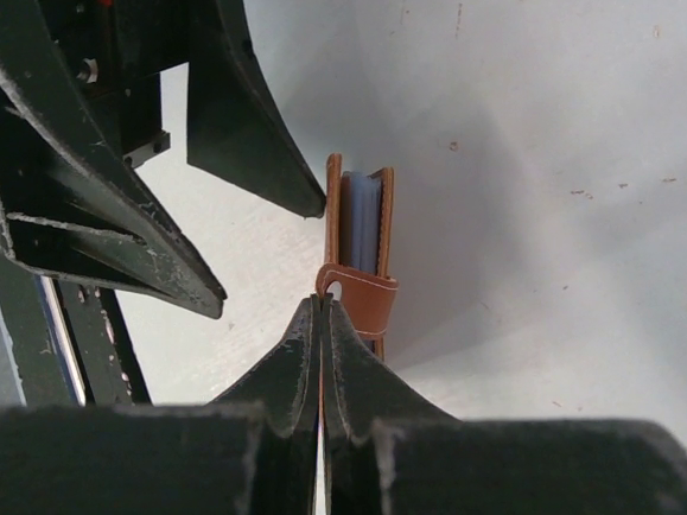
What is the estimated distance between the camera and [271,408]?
75mm

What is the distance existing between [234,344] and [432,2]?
0.689 feet

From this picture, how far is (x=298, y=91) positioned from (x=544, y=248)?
5.90 inches

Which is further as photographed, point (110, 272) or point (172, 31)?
point (172, 31)

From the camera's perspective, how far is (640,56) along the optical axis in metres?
0.199

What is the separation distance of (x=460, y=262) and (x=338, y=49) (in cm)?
12.6

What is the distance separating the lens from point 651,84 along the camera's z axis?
0.648 feet

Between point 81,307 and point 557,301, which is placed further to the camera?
point 81,307

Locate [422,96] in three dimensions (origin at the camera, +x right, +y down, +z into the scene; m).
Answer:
(0.037, -0.076, 0.242)

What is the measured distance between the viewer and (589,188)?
8.22 inches

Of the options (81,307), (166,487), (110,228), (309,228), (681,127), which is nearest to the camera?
(166,487)

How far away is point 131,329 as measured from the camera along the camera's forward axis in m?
0.344

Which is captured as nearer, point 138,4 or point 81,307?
point 138,4

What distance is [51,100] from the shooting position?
147mm

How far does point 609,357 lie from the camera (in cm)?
20.7

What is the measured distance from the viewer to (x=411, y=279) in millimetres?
246

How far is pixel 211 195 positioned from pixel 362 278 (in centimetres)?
17.4

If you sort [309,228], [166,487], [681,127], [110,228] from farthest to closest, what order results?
[309,228] → [681,127] → [110,228] → [166,487]

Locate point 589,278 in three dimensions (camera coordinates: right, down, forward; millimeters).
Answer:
(99, 8, 210)

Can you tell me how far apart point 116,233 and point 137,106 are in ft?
0.243

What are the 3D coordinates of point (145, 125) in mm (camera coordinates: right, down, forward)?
(-91, -61, 231)

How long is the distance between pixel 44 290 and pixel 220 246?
182mm

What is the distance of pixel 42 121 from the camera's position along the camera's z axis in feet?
0.475
